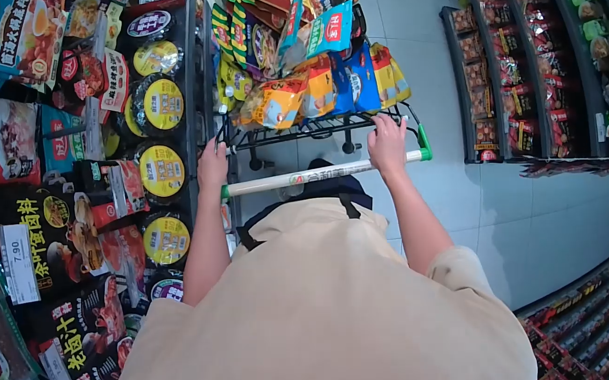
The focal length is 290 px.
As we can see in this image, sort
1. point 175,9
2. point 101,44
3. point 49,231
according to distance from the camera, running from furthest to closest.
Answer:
point 175,9 → point 101,44 → point 49,231

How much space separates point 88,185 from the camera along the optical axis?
0.501 m

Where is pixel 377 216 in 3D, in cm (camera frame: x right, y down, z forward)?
(16.7, 5.9, 63.8)

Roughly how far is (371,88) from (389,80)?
0.197 feet

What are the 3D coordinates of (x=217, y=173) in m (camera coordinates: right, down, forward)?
(-0.187, -0.036, 0.598)

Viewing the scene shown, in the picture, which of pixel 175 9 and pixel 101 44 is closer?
pixel 101 44

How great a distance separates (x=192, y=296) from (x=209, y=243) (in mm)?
113

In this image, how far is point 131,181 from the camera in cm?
64.4

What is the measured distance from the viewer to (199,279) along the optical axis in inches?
18.49

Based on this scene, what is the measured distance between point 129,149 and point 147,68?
0.283 m

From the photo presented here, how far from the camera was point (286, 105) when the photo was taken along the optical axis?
2.158 ft

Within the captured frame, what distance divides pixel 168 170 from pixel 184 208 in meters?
0.137

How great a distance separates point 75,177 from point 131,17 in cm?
73.2

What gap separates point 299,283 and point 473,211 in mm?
1759

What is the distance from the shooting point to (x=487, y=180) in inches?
64.07

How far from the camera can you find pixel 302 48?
28.10 inches

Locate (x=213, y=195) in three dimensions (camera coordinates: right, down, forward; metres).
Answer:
(-0.188, 0.012, 0.575)

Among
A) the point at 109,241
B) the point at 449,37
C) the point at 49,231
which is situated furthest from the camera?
the point at 449,37

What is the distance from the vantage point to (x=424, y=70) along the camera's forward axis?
1631 millimetres

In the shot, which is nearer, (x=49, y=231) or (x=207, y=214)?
(x=49, y=231)

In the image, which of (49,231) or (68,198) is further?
(68,198)

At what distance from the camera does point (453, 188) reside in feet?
5.549

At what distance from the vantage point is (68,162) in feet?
1.540
